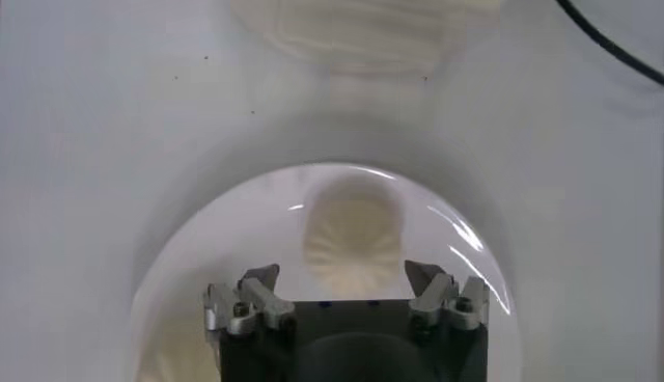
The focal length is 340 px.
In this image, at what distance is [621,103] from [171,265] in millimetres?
429

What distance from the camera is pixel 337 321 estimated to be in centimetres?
15.4

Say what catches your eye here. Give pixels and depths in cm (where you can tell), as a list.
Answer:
- black cable (612, 47)
- pleated baozi (353, 230): 27.8 cm

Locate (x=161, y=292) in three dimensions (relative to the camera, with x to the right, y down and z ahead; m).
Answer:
(-0.132, 0.072, 0.259)

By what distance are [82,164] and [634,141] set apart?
494 millimetres

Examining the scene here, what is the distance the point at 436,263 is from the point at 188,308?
0.21 meters

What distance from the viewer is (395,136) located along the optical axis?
0.30m

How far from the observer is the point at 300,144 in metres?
0.29

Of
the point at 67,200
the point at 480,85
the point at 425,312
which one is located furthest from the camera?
the point at 480,85

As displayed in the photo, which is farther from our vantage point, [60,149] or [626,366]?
[626,366]

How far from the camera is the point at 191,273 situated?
26.6 centimetres

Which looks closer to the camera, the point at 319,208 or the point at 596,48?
the point at 319,208

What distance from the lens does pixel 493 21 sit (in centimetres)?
31.1

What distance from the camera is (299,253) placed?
282 millimetres

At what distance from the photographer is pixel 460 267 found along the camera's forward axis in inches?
11.42

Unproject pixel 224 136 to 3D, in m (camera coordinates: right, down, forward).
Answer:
(-0.091, -0.050, 0.284)

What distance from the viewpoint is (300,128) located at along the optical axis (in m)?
0.29

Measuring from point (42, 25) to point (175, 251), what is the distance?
0.695ft
